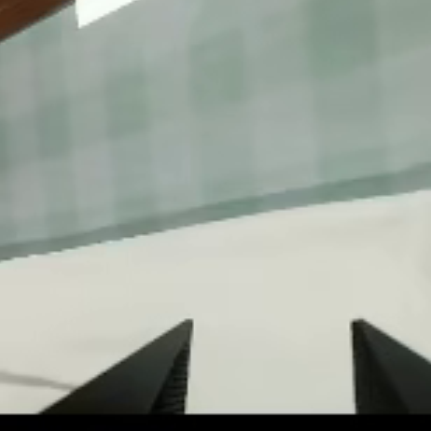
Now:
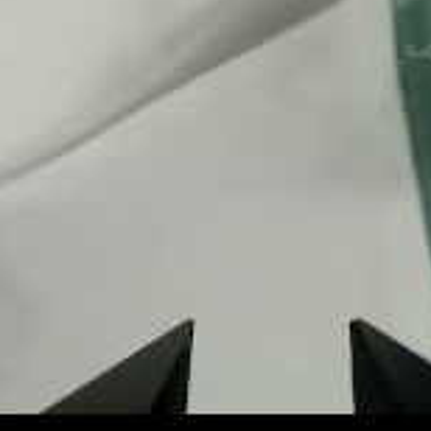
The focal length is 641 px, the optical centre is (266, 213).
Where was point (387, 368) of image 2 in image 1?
on the gripper
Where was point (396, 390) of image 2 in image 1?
on the gripper
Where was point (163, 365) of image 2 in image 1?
on the gripper
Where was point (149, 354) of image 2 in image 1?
on the gripper
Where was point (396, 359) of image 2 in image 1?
on the gripper
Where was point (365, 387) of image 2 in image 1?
on the gripper
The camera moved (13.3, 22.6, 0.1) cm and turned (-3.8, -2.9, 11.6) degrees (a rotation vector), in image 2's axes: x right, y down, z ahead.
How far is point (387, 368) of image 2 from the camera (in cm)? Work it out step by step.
Match in image 1: it moves with the camera, so can't triangulate
Depth ≈ 15.8 cm
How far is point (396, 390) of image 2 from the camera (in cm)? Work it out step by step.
Match in image 1: it moves with the camera, so can't triangulate
Depth ≈ 15.2 cm
